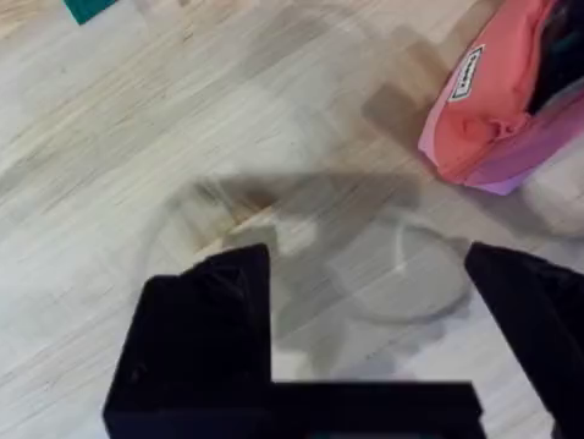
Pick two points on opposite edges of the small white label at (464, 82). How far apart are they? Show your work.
True span: about 3.8 cm
Edges: (457, 101), (477, 48)
Apparent span = sqrt((477 - 457)^2 + (101 - 48)^2) = 57 px
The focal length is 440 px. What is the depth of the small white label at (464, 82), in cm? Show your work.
Depth = focal length * true span / apparent span = 440 * 3.8 / 57 = 29.3 cm
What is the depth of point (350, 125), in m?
0.345
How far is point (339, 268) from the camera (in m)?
0.345
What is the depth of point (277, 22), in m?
0.347
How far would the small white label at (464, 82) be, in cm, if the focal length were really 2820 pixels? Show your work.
Depth = focal length * true span / apparent span = 2820 * 3.8 / 57 = 188.0 cm
